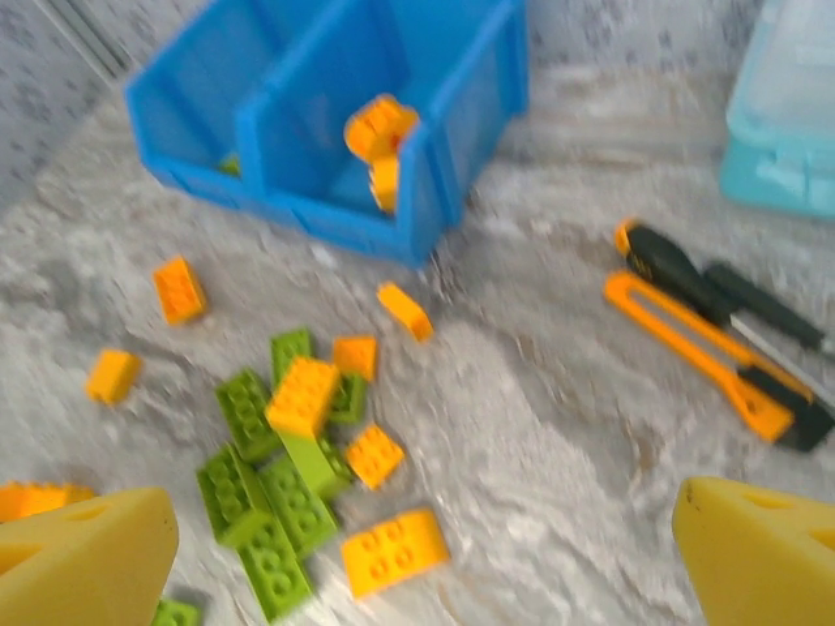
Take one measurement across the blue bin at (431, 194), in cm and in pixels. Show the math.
Real span: about 33.4 cm
Edges: (135, 134), (501, 134)
Span in pixels = 501 - 135 = 366 px
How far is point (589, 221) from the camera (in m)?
0.400
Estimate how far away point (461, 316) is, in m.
0.386
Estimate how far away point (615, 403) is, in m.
0.328
